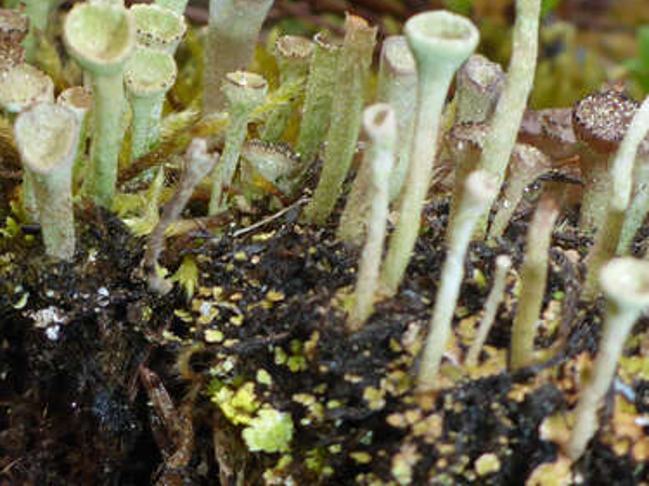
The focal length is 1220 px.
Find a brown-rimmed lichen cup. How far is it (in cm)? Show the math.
Position in the image: (104, 87)
Edges: (99, 6), (106, 206)
Size in the image = sqrt((106 - 99)**2 + (206 - 6)**2) = 200 px
Real size ~ 1.8 cm
Distance = focal length * real size / size in the image = 1220 * 1.8 / 200 = 11.0 cm
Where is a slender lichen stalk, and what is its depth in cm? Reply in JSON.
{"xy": [523, 37], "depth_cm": 11.3}
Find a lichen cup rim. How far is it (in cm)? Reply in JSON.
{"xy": [99, 35], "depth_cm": 11.0}
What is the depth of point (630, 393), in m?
0.110
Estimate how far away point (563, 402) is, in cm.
10.9
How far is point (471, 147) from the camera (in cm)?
12.0
